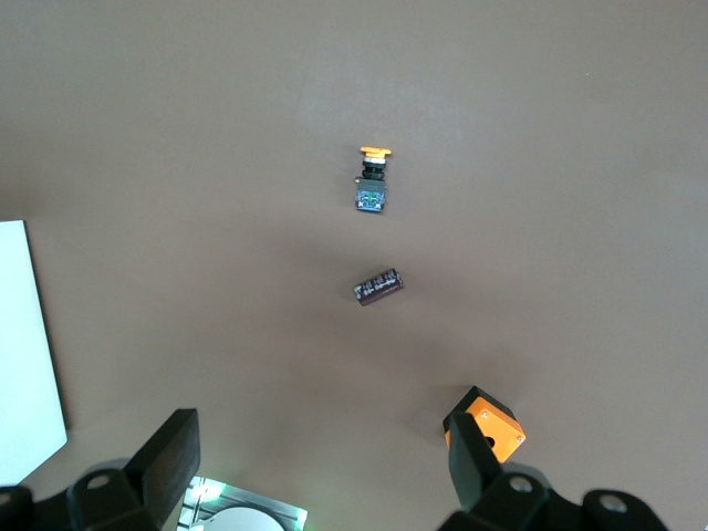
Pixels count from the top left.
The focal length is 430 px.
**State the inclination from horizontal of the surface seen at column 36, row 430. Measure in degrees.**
89

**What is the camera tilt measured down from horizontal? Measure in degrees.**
77

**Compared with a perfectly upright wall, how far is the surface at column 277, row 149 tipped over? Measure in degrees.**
90

